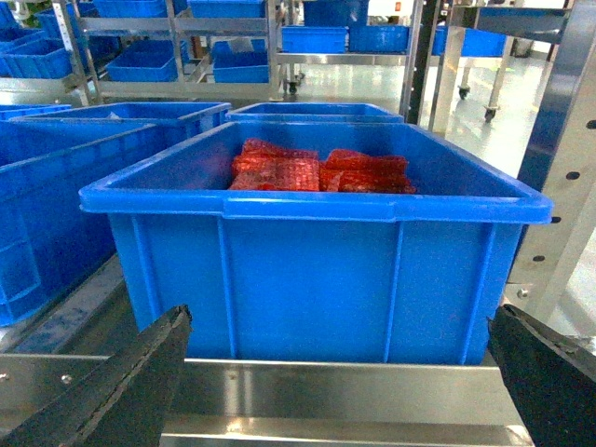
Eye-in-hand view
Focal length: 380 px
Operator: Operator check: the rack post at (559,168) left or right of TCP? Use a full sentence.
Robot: Horizontally, the rack post at (559,168) is offset from the gripper to the right.
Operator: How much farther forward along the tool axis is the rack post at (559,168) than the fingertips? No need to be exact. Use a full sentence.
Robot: The gripper's remaining advance to be level with the rack post at (559,168) is 27 cm.
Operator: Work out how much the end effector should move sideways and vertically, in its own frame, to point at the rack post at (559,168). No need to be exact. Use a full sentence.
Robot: The sideways and vertical offset from the gripper's axis to the rack post at (559,168) is 24 cm to the right and 6 cm down.
